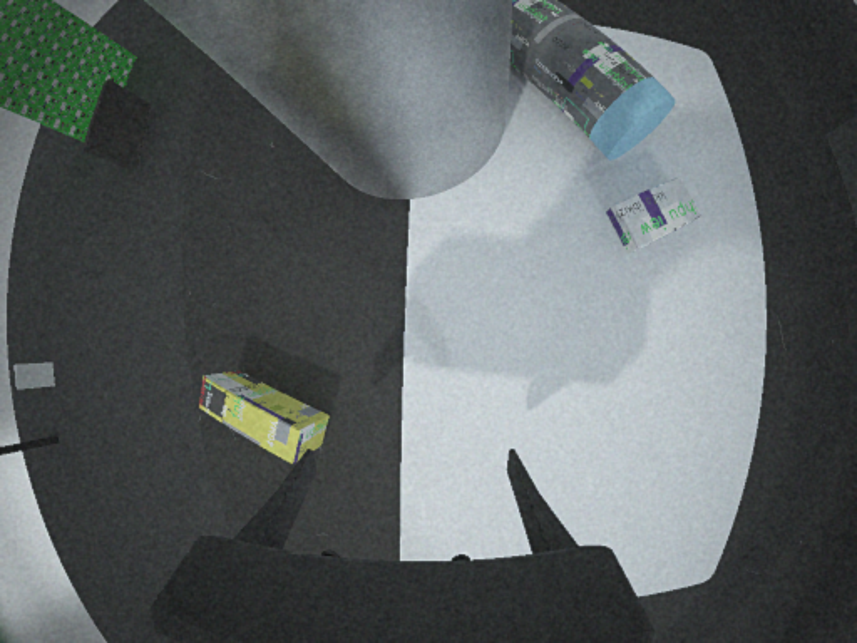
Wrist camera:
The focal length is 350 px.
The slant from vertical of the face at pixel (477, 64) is 0 deg.
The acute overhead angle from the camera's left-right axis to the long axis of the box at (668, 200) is 25 deg.
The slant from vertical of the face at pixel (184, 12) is 0 deg.
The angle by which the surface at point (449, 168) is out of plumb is 1 deg.
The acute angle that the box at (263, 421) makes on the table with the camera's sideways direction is 18 deg.
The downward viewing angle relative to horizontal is 80 deg.
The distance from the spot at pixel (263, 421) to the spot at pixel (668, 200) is 25 cm.
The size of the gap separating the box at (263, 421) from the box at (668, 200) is 20 cm.
